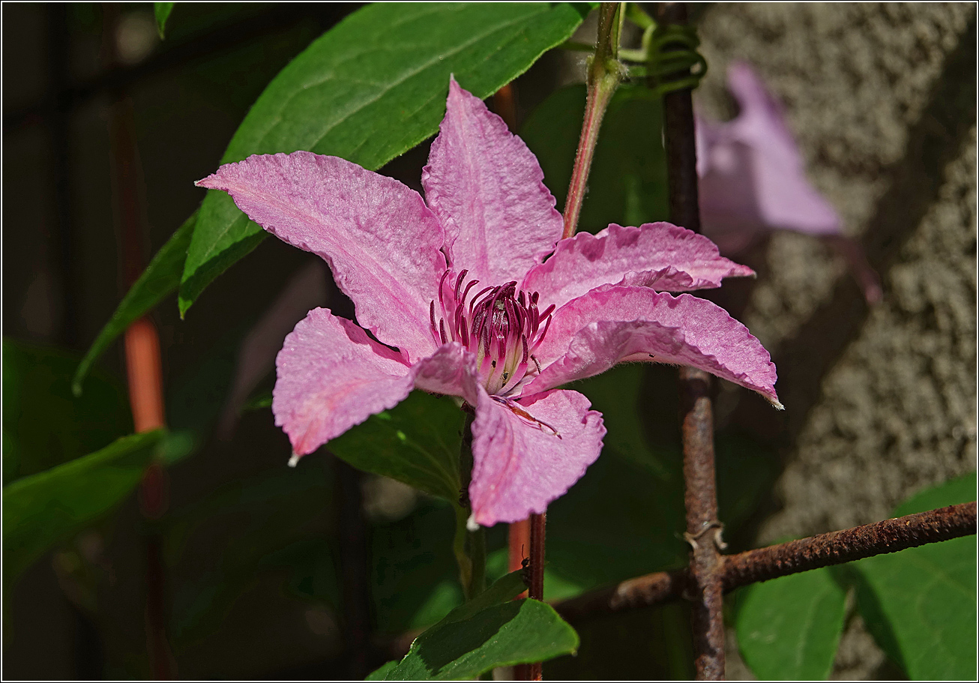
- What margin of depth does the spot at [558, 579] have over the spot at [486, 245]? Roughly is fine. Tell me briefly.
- 3 in behind.
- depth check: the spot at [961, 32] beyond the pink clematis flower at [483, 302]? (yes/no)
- Yes.
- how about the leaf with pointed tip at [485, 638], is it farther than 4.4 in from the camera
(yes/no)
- Yes.
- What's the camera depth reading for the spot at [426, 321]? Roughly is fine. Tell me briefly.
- About 9 in from the camera.
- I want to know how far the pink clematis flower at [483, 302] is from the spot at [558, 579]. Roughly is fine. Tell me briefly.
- Around 4 in.
